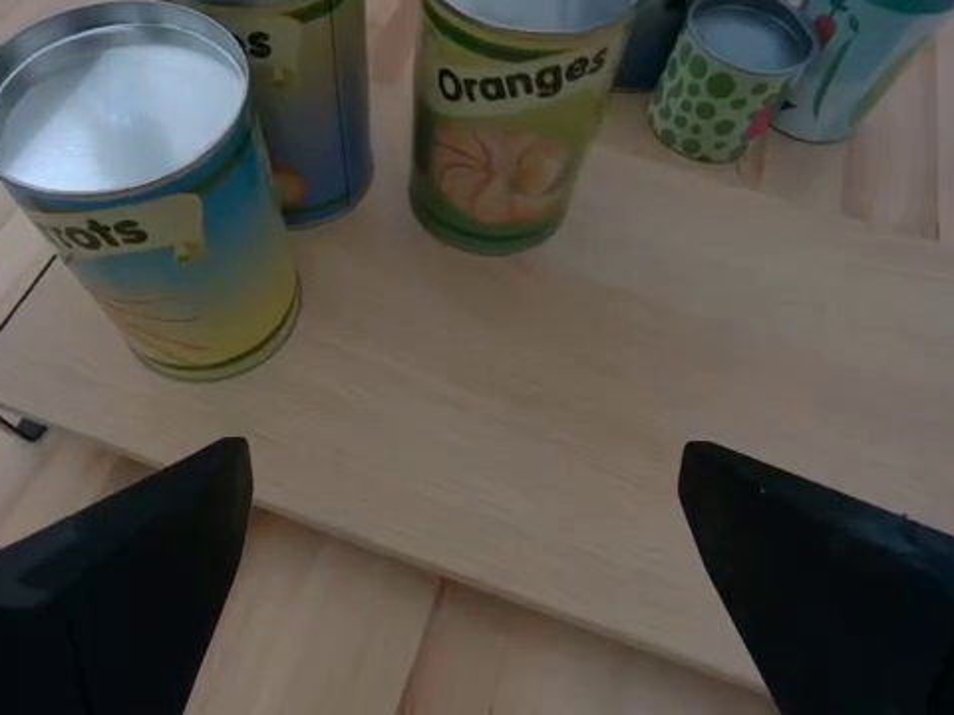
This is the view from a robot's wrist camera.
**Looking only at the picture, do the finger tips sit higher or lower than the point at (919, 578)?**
higher

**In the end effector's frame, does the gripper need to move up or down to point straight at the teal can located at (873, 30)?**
up

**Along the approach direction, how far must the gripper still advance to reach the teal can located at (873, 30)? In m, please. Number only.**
0.247

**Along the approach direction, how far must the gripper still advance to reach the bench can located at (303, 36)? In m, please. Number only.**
0.117

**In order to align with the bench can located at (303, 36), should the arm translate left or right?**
left

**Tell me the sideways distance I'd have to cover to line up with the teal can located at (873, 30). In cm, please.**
20.7 to the right

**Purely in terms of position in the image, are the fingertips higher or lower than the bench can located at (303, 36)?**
lower

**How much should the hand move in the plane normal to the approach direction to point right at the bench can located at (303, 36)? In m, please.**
0.046 to the left / 0.082 up

